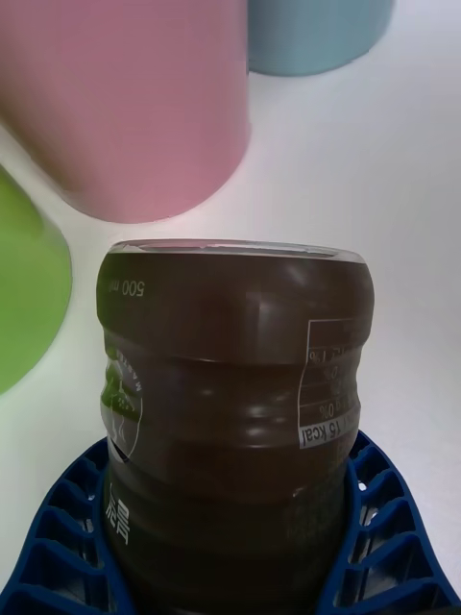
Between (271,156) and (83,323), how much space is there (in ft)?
0.54

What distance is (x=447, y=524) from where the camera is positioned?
0.17 meters

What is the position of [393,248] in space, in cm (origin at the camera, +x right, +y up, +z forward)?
(9.6, 3.6, 21.9)

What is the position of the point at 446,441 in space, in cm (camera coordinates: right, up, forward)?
(10.4, -6.4, 18.0)

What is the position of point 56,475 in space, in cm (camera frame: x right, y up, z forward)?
(-9.0, -8.6, 19.4)

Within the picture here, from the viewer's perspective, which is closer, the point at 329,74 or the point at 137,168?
the point at 137,168

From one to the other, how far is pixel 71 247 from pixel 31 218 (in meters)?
0.05

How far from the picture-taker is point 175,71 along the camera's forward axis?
157 millimetres

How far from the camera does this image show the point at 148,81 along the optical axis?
15.5 cm

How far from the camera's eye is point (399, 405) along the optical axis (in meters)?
0.19

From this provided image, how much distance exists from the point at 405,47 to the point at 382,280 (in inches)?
7.65

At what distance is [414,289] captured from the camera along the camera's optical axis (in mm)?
208

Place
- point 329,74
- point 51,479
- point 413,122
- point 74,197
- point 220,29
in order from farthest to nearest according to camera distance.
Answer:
point 329,74, point 413,122, point 74,197, point 51,479, point 220,29

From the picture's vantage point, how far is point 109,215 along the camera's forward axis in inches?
9.37

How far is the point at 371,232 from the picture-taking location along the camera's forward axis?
224 mm

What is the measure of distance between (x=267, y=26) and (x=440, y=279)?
7.75 inches

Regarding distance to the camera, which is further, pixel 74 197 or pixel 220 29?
pixel 74 197

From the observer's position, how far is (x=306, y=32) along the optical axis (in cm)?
24.5

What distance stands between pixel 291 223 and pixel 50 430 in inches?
7.18

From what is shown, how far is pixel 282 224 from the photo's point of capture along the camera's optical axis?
233 mm

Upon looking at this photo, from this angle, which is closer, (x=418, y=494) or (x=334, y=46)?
(x=418, y=494)

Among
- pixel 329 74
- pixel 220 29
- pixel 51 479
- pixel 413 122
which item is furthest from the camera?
pixel 329 74

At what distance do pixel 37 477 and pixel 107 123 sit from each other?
0.587ft
